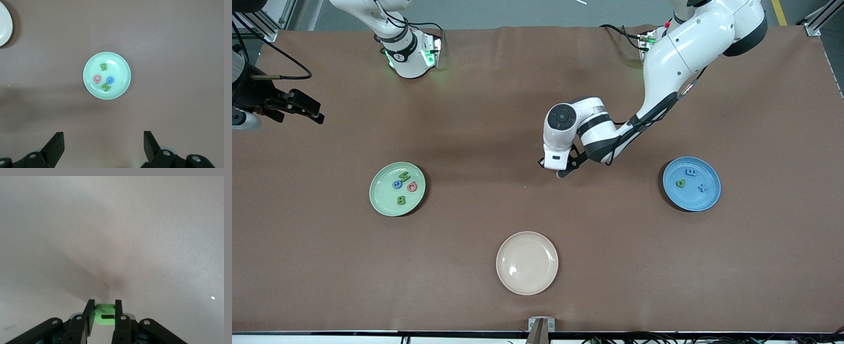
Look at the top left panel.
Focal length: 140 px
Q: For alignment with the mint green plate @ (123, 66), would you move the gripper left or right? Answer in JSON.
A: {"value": "right"}
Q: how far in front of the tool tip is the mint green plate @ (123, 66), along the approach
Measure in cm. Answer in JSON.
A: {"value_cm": 42.1}
